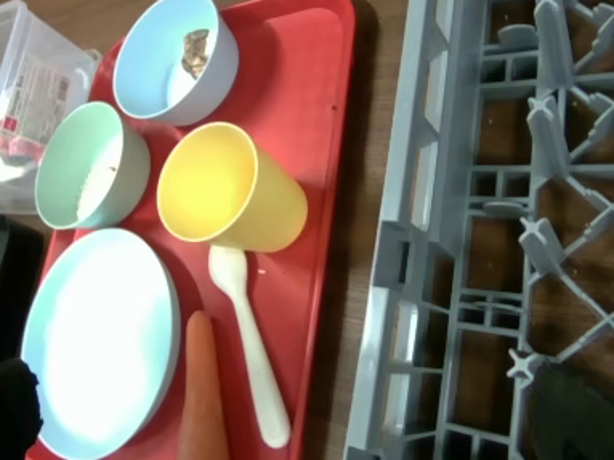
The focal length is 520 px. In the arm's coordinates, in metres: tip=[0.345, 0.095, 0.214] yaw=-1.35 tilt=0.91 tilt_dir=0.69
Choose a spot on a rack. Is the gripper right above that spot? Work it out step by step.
Rack: at (608, 149)
Spot straight below the gripper: (493, 387)
Error right in the image ≈ 0.074 m
Error up in the image ≈ 0.118 m
Image right, in the arm's axes = (cos(yaw), sin(yaw)) = (cos(-1.35), sin(-1.35)) = (0.219, -0.976)
Image up, in the arm's axes = (-sin(yaw), cos(yaw)) = (0.976, 0.219)
Move = error right × image right + error up × image up = 0.074 × (0.219, -0.976) + 0.118 × (0.976, 0.219) = (0.131, -0.046) m
Target = tip + move = (0.345, 0.095) + (0.131, -0.046) = (0.476, 0.049) m
Distance to move = √(0.131² + (-0.046)²) = 0.139 m
Lined up (within 0.02 m)? 0.139 ≥ 0.02, so no
